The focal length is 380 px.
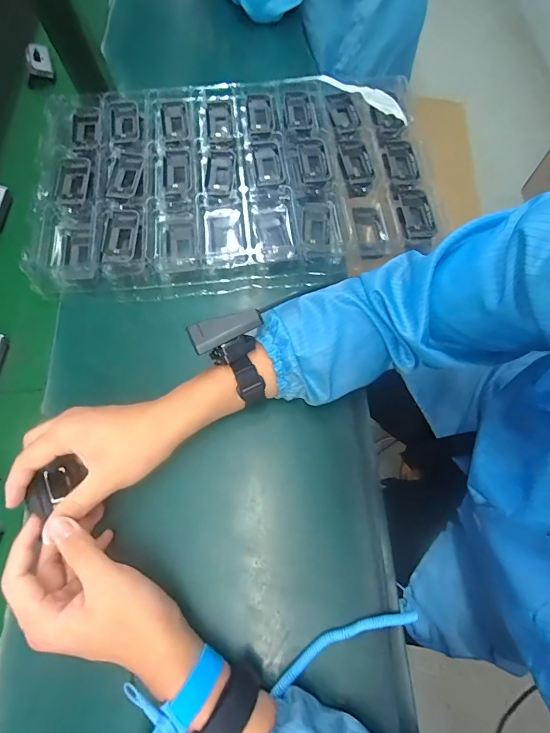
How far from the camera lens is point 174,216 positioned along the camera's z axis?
19.19 inches

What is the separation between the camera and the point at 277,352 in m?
0.369

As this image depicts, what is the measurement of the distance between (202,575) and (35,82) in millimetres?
771

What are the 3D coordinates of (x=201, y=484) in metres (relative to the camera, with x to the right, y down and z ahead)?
(-0.074, 0.119, 0.386)

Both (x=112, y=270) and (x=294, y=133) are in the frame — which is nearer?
(x=112, y=270)

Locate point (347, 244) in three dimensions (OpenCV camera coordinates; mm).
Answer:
(88, -148, 461)

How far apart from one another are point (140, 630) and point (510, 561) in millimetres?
286

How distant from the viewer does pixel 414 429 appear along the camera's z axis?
60.7 cm

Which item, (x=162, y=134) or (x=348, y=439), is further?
(x=162, y=134)

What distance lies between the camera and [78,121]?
52.0cm

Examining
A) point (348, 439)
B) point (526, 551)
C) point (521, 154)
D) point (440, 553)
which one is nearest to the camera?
point (526, 551)

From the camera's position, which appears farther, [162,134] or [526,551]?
[162,134]

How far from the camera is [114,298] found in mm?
468

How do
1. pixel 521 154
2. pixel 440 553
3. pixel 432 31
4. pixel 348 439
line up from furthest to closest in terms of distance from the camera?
pixel 521 154 > pixel 432 31 > pixel 440 553 > pixel 348 439

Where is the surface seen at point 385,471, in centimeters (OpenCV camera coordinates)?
(32.0, 30.3, 109.7)

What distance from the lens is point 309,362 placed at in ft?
1.225

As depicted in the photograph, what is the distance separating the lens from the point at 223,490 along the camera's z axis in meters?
0.386

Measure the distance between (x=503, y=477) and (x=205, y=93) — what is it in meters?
0.596

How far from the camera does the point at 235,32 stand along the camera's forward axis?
755mm

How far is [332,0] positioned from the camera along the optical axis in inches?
29.20

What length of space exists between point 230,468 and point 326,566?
5.18 inches

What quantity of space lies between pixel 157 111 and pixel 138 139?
63mm

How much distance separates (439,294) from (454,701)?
1018mm
